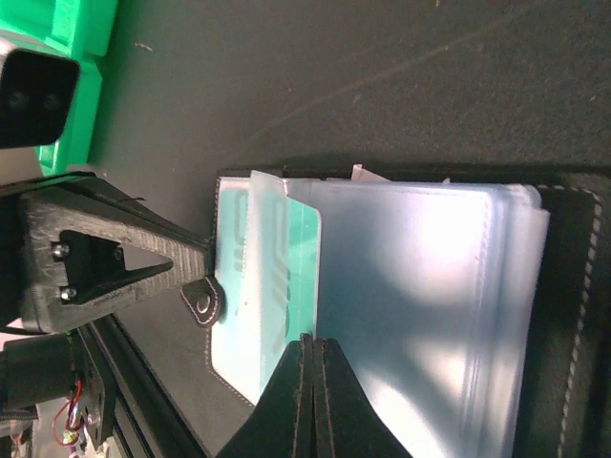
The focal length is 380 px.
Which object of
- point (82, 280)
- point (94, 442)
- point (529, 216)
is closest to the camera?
point (529, 216)

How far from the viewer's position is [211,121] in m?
0.198

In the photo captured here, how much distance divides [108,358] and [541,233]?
34.2cm

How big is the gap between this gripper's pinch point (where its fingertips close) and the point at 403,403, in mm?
27

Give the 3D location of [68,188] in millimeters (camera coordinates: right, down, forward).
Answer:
(-110, -20, 175)

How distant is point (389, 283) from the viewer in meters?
0.100

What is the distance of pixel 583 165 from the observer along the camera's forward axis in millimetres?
78

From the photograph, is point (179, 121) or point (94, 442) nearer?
point (179, 121)

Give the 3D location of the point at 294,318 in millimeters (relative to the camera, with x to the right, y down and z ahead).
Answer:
(-2, 30, 126)

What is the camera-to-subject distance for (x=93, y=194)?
0.580ft

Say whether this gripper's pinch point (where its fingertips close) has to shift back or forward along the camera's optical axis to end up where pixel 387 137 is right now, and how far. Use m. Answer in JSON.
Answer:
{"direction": "forward", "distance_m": 0.020}

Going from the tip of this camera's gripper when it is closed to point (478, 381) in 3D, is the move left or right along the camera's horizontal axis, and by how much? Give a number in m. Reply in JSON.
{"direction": "right", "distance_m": 0.037}

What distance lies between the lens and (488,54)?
9.3 cm

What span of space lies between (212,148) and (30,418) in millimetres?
680

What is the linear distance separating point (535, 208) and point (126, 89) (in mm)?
321

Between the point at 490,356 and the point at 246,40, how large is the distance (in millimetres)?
164

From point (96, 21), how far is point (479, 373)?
379 mm

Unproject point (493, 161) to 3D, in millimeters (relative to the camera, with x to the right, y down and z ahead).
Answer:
(47, -17, 92)

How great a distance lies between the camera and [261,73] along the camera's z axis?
0.166 metres

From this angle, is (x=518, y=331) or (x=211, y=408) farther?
(x=211, y=408)

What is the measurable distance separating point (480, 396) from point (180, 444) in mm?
210

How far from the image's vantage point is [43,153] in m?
0.359

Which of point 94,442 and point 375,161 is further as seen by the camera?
point 94,442

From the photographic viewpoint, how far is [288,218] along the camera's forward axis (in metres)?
0.130

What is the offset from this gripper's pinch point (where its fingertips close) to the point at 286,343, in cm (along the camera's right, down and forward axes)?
(-0.8, 0.6, 3.3)

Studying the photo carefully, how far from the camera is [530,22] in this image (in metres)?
0.086

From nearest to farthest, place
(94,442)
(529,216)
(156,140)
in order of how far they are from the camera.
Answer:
(529,216) < (156,140) < (94,442)
